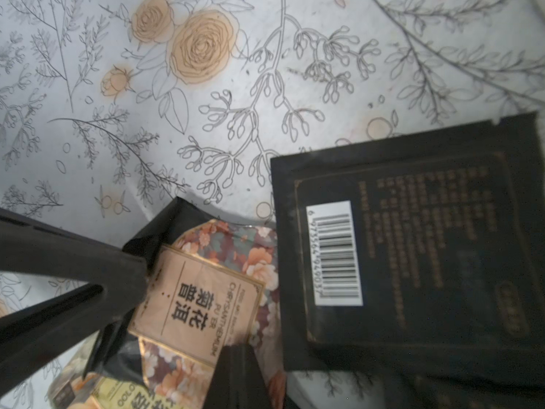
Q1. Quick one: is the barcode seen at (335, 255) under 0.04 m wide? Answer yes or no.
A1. yes

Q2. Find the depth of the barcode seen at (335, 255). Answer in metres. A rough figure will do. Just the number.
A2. 0.09

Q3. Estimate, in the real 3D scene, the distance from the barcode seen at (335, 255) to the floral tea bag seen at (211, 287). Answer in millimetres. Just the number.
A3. 50

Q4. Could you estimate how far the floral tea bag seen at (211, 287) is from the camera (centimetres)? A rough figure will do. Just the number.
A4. 10

